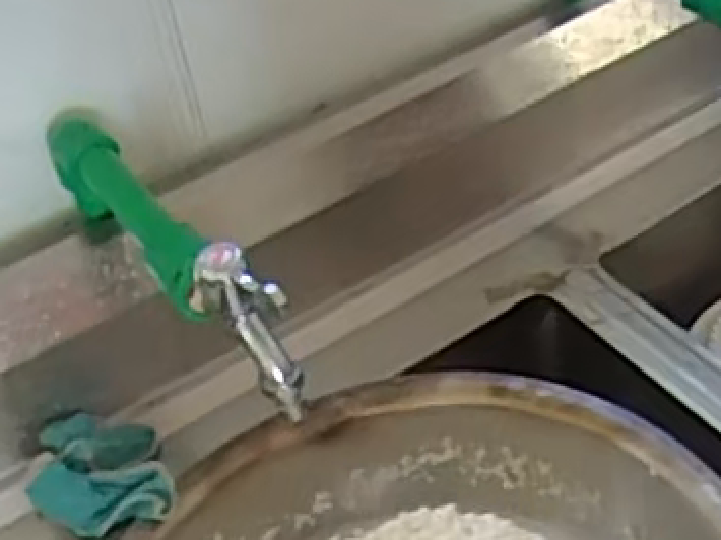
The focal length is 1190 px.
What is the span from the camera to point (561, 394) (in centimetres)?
79.7

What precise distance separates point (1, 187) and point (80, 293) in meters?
0.086

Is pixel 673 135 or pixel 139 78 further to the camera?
pixel 673 135

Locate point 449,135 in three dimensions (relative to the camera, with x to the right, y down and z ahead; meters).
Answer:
(0.067, -0.101, 0.886)

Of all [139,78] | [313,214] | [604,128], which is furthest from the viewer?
[604,128]

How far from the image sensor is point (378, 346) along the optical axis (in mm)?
858

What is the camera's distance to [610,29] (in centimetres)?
91.3

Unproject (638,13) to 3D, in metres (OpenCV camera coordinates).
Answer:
(0.217, -0.201, 0.914)

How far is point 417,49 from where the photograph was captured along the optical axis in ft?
2.882

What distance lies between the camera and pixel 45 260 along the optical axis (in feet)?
2.499

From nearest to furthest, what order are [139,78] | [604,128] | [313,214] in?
1. [139,78]
2. [313,214]
3. [604,128]

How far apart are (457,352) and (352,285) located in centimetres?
10.1

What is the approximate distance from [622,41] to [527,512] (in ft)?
1.224

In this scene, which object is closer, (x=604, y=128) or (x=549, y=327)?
(x=549, y=327)

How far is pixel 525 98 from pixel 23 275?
15.37 inches

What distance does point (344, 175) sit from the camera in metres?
0.865

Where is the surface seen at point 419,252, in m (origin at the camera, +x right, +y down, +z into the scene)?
(0.045, -0.013, 0.906)

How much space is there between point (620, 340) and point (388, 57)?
0.264 meters

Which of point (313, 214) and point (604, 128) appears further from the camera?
point (604, 128)

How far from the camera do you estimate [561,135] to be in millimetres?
947

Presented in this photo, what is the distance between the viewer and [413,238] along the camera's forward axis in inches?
36.36

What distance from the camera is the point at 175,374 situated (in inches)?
33.67

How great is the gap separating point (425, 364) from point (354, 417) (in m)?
0.078
